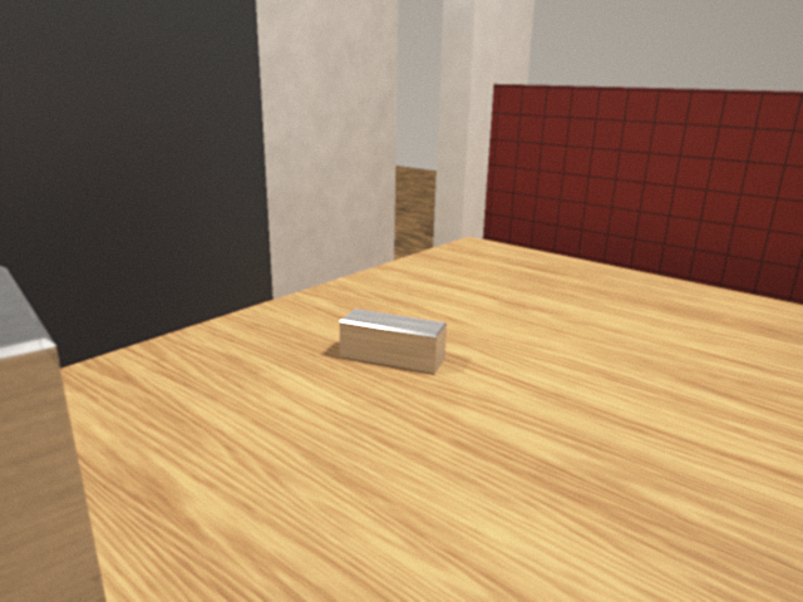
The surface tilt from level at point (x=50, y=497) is 90°.
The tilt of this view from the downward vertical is 70°.
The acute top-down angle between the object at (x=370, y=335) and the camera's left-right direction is 20°.
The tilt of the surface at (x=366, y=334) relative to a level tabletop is 90°.
